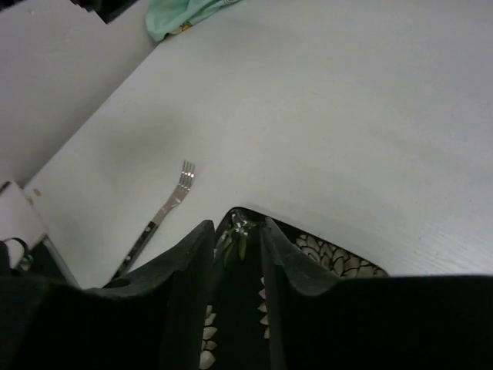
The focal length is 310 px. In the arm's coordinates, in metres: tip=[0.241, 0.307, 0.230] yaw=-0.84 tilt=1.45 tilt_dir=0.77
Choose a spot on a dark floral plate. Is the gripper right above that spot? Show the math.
Dark floral plate: pixel (235, 341)
Spot straight below the gripper: (313, 306)
Offset right in the image ≈ -0.083 m
Offset up in the image ≈ -0.029 m
Image right, in the arm's axes = (cos(yaw), sin(yaw)) = (cos(-0.84), sin(-0.84)) = (0.667, -0.745)
Image up, in the arm's axes = (-sin(yaw), cos(yaw)) = (0.745, 0.667)
Move = offset right × image right + offset up × image up = -0.083 × (0.667, -0.745) + (-0.029) × (0.745, 0.667) = (-0.077, 0.042) m
New position = tip + move = (0.241, 0.307) + (-0.077, 0.042) = (0.164, 0.349) m
Length of the move = √((-0.077)² + 0.042²) = 0.088 m
Lined up (within 0.02 m)? 0.088 ≥ 0.02, so no
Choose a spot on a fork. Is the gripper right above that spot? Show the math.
Fork: pixel (182, 189)
Spot straight below the gripper: (313, 306)
Offset right in the image ≈ -0.167 m
Offset up in the image ≈ 0.173 m
Image right, in the arm's axes = (cos(yaw), sin(yaw)) = (cos(-0.84), sin(-0.84)) = (0.667, -0.745)
Image up, in the arm's axes = (-sin(yaw), cos(yaw)) = (0.745, 0.667)
Move = offset right × image right + offset up × image up = -0.167 × (0.667, -0.745) + 0.173 × (0.745, 0.667) = (0.017, 0.240) m
New position = tip + move = (0.241, 0.307) + (0.017, 0.240) = (0.258, 0.547) m
Length of the move = √(0.017² + 0.240²) = 0.241 m
Lined up (within 0.02 m)? 0.241 ≥ 0.02, so no
